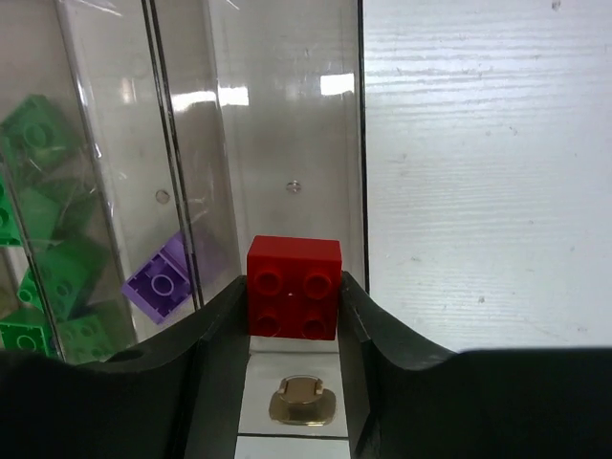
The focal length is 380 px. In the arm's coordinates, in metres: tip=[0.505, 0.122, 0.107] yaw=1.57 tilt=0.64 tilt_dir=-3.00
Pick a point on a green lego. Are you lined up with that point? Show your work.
Green lego: pixel (24, 330)
Where the gripper would land, going straight down: (294, 281)
Gap right in the picture ~ -0.181 m
Gap up in the picture ~ -0.058 m
Picture right, in the arm's axes = (cos(yaw), sin(yaw)) = (cos(1.57), sin(1.57)) = (0.001, 1.000)
Picture up, in the arm's axes = (-sin(yaw), cos(yaw)) = (-1.000, 0.001)
Move = gap right * picture right + gap up * picture up = -0.181 * (0.001, 1.000) + (-0.058) * (-1.000, 0.001) = (0.058, -0.181) m
Goal = tip + move = (0.505, 0.122) + (0.058, -0.181) = (0.563, -0.059) m
Distance to move = sqrt(0.058**2 + (-0.181)**2) = 0.190 m
Lined up (within 0.02 m)? 0.190 >= 0.02, so no
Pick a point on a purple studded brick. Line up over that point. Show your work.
Purple studded brick: pixel (158, 289)
Where the gripper would land, going straight down: (294, 281)
Gap right in the picture ~ -0.087 m
Gap up in the picture ~ -0.027 m
Picture right, in the arm's axes = (cos(yaw), sin(yaw)) = (cos(1.57), sin(1.57)) = (0.001, 1.000)
Picture up, in the arm's axes = (-sin(yaw), cos(yaw)) = (-1.000, 0.001)
Move = gap right * picture right + gap up * picture up = -0.087 * (0.001, 1.000) + (-0.027) * (-1.000, 0.001) = (0.027, -0.087) m
Goal = tip + move = (0.505, 0.122) + (0.027, -0.087) = (0.532, 0.035) m
Distance to move = sqrt(0.027**2 + (-0.087)**2) = 0.091 m
Already lined up (within 0.02 m)? 0.091 >= 0.02, so no
